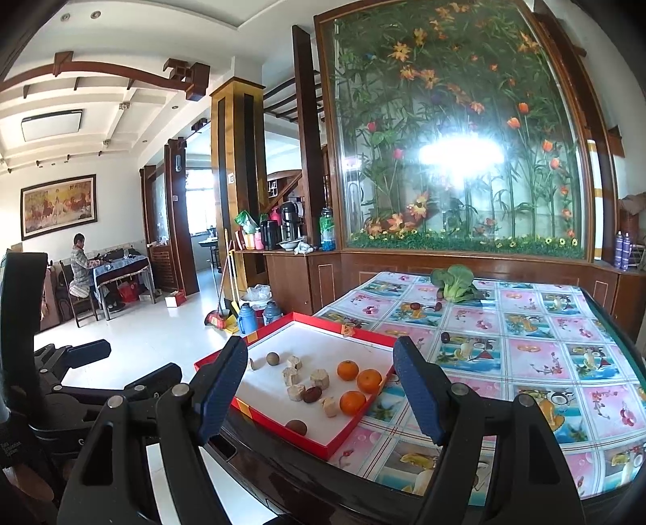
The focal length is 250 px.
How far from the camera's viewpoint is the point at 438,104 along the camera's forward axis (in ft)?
3.920

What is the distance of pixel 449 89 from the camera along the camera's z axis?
1.114 meters

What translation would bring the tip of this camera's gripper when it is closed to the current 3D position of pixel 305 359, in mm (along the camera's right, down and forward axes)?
(-26, 113, 284)

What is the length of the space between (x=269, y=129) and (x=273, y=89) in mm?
1198

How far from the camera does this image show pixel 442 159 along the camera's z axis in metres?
1.309

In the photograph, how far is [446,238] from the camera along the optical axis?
1.437 metres

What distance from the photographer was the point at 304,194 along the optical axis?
1.830 metres

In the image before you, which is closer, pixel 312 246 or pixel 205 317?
pixel 312 246

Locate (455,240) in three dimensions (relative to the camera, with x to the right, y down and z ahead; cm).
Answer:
(85.4, -21.0, 140.2)

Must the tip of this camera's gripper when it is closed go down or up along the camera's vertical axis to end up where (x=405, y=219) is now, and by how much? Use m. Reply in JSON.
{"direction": "up", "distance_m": 0.386}

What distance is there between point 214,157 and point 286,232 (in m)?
1.182

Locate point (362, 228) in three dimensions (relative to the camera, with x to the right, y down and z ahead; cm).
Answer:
(30.1, -31.8, 173.0)

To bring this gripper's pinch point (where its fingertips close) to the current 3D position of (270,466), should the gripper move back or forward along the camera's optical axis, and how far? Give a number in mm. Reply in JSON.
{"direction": "forward", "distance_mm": 75}

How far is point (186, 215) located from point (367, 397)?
12.622 feet

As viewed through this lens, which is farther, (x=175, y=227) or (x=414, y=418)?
(x=175, y=227)

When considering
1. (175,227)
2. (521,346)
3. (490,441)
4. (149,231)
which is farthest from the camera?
(149,231)

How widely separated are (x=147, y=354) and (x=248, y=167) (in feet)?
6.570

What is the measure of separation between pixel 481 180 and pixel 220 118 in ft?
7.921

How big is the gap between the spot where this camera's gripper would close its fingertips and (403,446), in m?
0.205

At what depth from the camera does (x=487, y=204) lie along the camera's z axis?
123.7cm

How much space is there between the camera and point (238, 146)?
2.059m

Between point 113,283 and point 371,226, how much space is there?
12.121ft

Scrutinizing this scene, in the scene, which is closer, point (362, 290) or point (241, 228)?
point (362, 290)

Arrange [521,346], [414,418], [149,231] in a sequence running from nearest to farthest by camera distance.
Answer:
[414,418] < [521,346] < [149,231]

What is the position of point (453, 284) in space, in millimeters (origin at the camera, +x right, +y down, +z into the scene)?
(359, 32, 605)

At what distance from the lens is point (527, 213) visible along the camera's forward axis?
1099 millimetres

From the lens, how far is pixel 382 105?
139.8 cm
